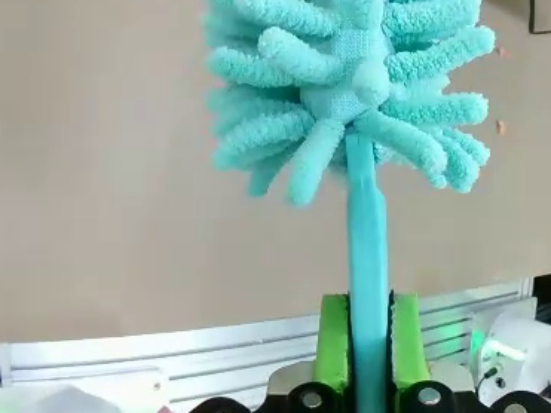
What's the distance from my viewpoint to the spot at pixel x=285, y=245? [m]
It's roughly 0.514 m from the lens.

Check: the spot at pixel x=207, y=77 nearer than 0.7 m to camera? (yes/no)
yes

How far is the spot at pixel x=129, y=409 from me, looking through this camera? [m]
Around 0.573 m.

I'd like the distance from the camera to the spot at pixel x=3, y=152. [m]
The depth is 0.365 m.

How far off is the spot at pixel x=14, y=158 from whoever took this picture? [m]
Roughly 0.370 m.

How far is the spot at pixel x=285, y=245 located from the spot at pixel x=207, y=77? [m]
Best guess: 0.174 m.

